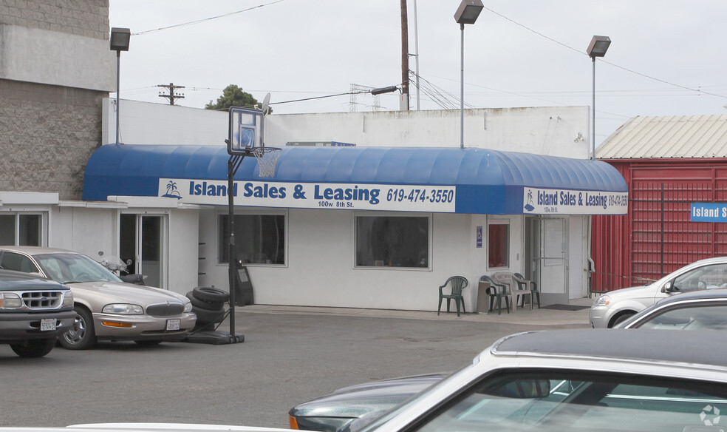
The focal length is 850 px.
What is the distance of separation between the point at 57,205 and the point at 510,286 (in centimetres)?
1072

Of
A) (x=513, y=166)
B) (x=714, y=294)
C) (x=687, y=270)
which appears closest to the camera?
(x=714, y=294)

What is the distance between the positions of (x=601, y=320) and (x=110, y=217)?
463 inches

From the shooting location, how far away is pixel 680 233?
83.6 feet

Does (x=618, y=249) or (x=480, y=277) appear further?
(x=618, y=249)

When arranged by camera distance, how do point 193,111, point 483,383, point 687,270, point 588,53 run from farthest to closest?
point 193,111 → point 588,53 → point 687,270 → point 483,383

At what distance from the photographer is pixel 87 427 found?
4.02 m

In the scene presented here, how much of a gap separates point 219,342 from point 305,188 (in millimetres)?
6494

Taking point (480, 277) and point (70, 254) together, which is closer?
point (70, 254)

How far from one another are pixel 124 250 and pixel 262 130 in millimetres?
6753

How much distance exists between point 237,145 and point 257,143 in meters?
0.93

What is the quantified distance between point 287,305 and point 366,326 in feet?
14.7

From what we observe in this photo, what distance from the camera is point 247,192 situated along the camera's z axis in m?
21.4

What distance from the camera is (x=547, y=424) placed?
290 centimetres

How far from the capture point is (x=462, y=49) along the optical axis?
2103cm

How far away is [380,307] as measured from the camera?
21.3 metres

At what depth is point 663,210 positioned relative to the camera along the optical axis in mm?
24875

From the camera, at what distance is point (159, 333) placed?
14.0m

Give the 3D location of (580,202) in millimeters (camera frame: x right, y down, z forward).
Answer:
(5597, -353, 21922)

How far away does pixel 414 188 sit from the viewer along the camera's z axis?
65.0ft

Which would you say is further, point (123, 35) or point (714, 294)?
point (123, 35)

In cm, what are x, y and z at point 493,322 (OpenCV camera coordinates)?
(290, 237, 1888)

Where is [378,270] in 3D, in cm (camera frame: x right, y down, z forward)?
(38, 136, 2127)
